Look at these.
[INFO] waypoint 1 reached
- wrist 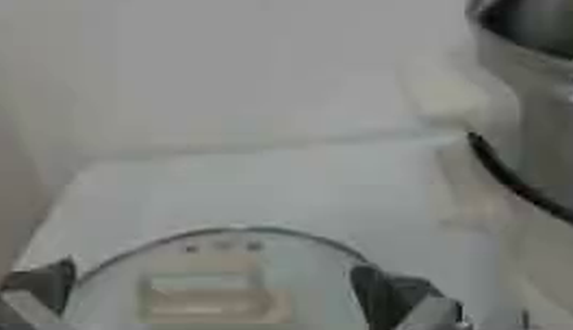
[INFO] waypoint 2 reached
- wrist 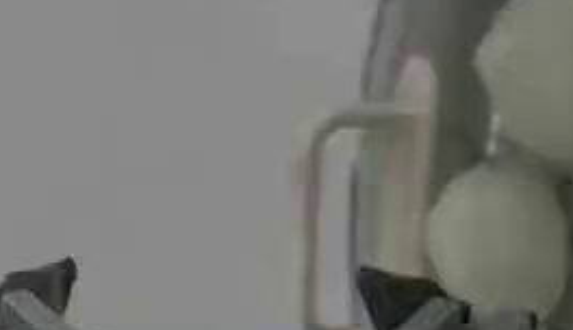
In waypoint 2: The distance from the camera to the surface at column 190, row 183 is 597 millimeters.
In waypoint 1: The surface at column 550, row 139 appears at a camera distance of 331 millimeters.
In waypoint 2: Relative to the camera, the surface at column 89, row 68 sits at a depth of 565 millimeters.
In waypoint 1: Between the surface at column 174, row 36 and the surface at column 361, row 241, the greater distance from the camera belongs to the surface at column 174, row 36.
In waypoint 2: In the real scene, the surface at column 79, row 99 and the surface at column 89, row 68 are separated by 27 millimeters, point to point.
